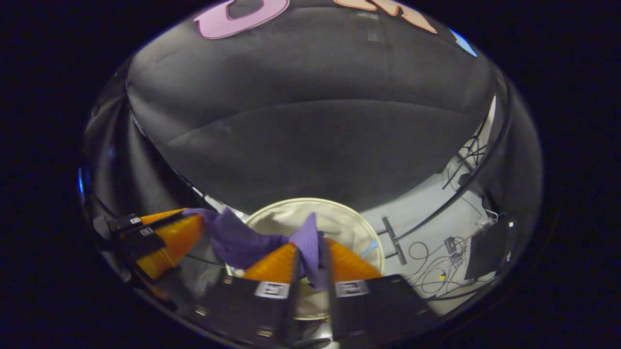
[request] Which of the floor at column 412, row 214 and the hamper at column 286, row 215 is at the front, depth-wise?
[reply] The hamper is nearer the lens.
[request] Does the surface at column 302, row 199 or the surface at column 360, row 186 sit farther from the camera?
[reply] The surface at column 360, row 186 sits farther back.
[request] What depth would a depth sensor at the camera report for the surface at column 288, row 96?
[reply] It's 12.2 in away.
[request] Distance of the surface at column 246, row 200 from the lens?
[reply] The camera is 23.6 in from the surface at column 246, row 200.
[request] Pick the farther one: the surface at column 433, row 250 or the surface at column 285, row 132.
[reply] The surface at column 433, row 250, by depth.
[request] The surface at column 285, row 132 and the hamper at column 286, row 215: distance?
[reply] approx 10.2 in
[request] Need depth of the surface at column 356, row 141 from the camera.
[reply] It's roughly 16.9 in from the lens.
